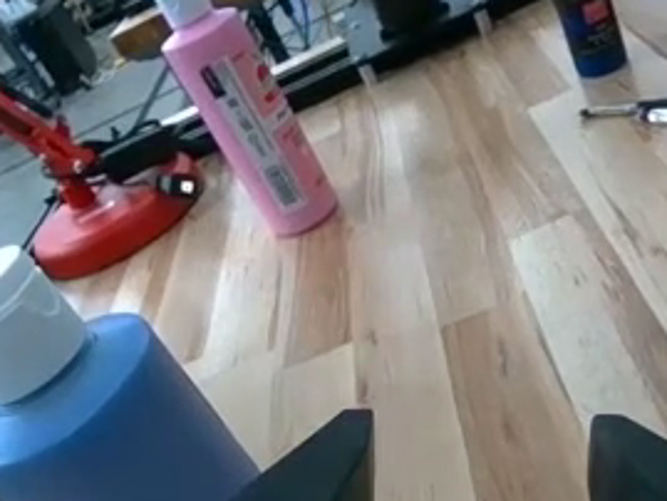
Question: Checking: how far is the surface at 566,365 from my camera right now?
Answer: 31.2 cm

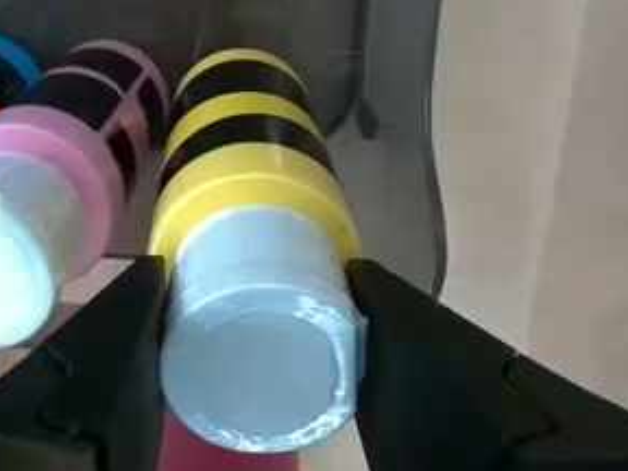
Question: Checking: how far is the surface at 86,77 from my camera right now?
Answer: 14.5 cm

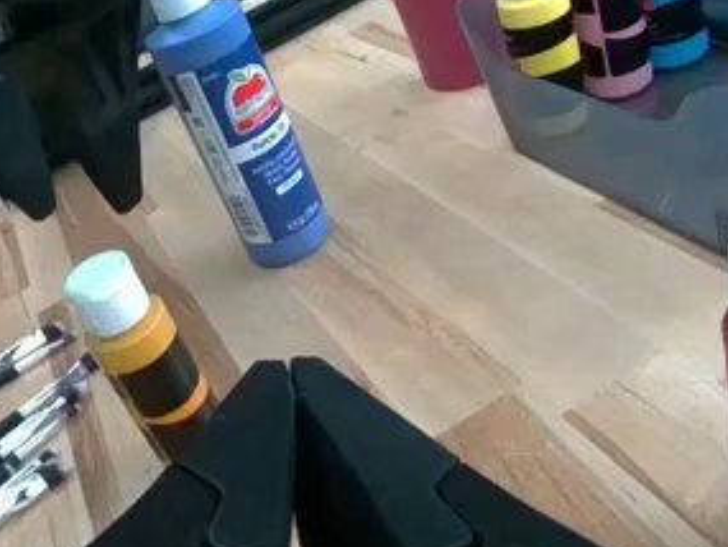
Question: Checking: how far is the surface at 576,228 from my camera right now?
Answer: 40.1 cm

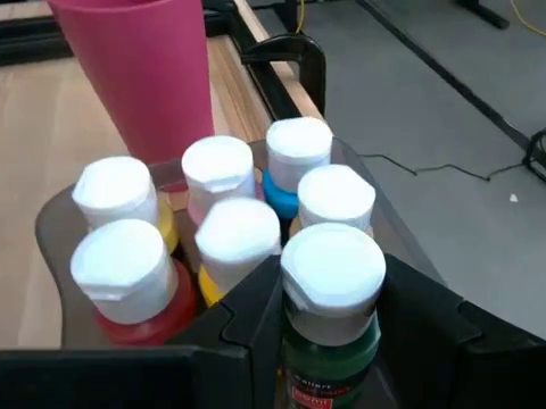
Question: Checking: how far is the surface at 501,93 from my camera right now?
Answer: 185.7 cm

